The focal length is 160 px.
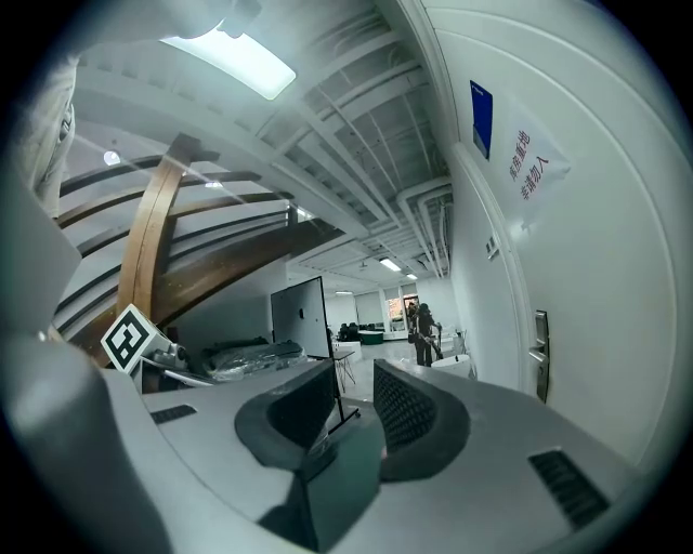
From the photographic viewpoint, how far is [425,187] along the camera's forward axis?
1.276 metres

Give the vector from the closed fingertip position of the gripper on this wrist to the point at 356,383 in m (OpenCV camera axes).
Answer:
(0.166, 2.232, 3.122)

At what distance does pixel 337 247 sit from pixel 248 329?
1824 millimetres

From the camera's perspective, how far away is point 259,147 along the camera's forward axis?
92.6 cm

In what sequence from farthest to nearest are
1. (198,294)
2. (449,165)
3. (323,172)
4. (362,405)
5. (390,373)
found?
1. (362,405)
2. (323,172)
3. (449,165)
4. (198,294)
5. (390,373)

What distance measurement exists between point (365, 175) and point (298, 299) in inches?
61.72

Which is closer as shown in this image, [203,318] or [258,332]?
[203,318]

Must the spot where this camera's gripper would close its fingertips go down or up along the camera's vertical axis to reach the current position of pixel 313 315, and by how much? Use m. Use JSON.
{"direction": "down", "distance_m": 0.360}

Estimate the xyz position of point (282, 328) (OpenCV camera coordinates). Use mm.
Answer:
(-967, 708, 2203)

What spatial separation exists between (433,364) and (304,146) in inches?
138.80

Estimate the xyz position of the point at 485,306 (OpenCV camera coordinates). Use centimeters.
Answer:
(121.1, 24.6, 120.3)

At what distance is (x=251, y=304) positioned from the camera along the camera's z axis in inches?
85.58

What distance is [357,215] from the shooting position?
2.100 metres

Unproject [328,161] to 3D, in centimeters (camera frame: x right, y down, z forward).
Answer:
(-15.4, -87.0, 105.6)

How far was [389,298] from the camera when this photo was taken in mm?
4778

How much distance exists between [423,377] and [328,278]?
437.7 cm

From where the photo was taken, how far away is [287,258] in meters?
2.922

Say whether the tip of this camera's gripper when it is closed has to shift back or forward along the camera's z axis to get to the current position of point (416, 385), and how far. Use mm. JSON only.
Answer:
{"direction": "back", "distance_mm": 41}

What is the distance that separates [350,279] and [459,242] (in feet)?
10.156

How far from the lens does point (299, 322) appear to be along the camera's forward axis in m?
1.959

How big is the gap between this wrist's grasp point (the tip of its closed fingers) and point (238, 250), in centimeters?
110.5

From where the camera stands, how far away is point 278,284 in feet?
8.935

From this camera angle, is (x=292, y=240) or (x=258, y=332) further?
(x=258, y=332)

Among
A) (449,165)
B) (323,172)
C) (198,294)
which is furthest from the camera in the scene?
(323,172)

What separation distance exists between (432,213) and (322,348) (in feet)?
7.410

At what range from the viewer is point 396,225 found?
2.045 metres
